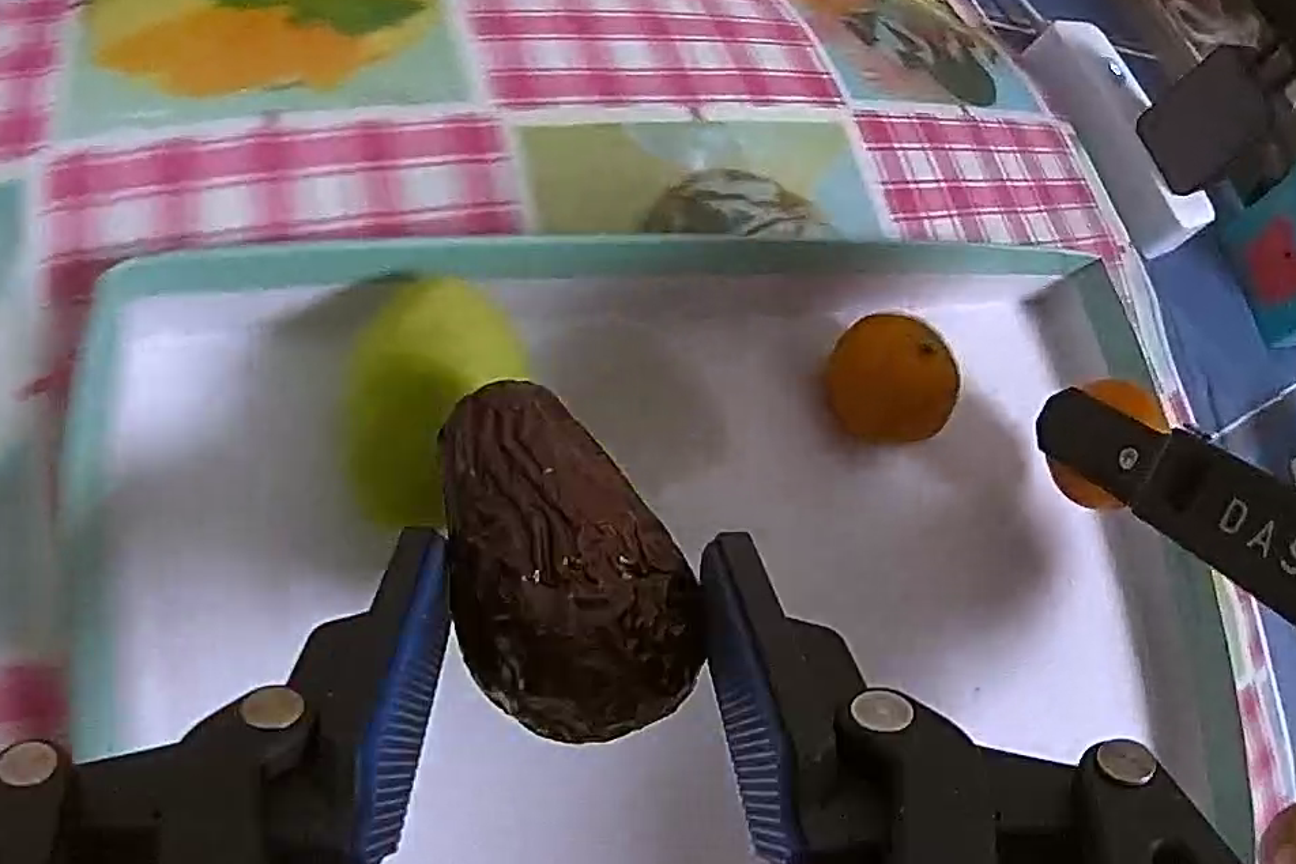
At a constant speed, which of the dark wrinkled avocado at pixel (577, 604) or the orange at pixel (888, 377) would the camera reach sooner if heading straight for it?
The dark wrinkled avocado
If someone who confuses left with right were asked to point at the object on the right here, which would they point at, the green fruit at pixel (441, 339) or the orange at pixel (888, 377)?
The green fruit
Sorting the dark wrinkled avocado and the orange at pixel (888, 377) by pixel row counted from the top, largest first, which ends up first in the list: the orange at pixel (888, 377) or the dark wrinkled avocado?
The dark wrinkled avocado
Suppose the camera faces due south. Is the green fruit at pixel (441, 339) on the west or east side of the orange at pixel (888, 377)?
East
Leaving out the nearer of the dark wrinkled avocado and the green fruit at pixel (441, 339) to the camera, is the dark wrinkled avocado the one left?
No
